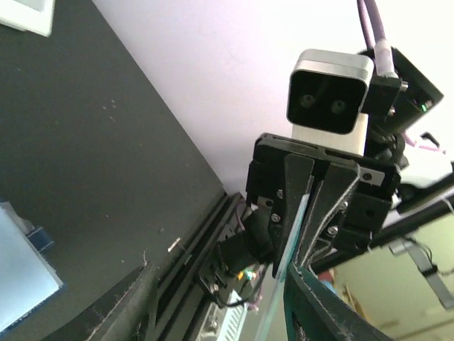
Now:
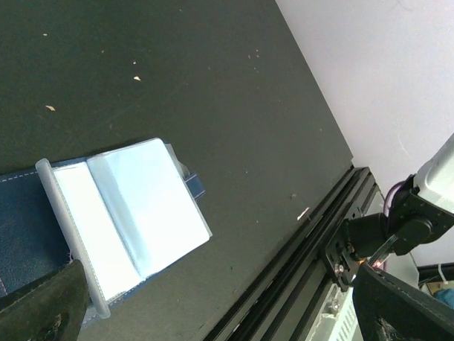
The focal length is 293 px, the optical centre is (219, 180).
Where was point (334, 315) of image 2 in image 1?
[214, 332]
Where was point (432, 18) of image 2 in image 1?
[258, 69]
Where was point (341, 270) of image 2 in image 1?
[216, 289]
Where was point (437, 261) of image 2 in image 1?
hidden
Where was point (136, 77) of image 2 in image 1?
out of view
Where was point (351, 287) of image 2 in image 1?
[229, 303]
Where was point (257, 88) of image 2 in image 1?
[115, 135]
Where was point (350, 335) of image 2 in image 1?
out of view
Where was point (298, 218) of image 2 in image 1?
[169, 250]
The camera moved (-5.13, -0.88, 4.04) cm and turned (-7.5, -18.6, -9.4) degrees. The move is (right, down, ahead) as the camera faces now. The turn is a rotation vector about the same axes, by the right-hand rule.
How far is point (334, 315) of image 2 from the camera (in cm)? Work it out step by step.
Same point in image 1: (214, 332)
Lens distortion: small
Corrected for the turn = (214, 332) rotated by (7.5, 18.6, 9.4) degrees = (287, 295)
Shift in x = 287 - 334 = -47 px
Pixels from centre = 287 - 219 = 68 px
Depth = (focal length * move right - pixels from centre * move ahead) / shift = (293 * (-5.13) - 68 * 4.04) / (-47) = (-1503.09 - 274.72) / (-47) = -1777.81 / (-47) = 37.8 cm
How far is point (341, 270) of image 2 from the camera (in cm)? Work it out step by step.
Same point in image 1: (216, 289)
Lens distortion: small
Corrected for the turn = (216, 289) rotated by (7.5, 18.6, 9.4) degrees = (297, 256)
Shift in x = 297 - 341 = -44 px
Pixels from centre = 297 - 219 = 78 px
Depth = (focal length * move right - pixels from centre * move ahead) / shift = (293 * (-5.13) - 78 * 4.04) / (-44) = (-1503.09 - 315.12) / (-44) = -1818.21 / (-44) = 41.3 cm
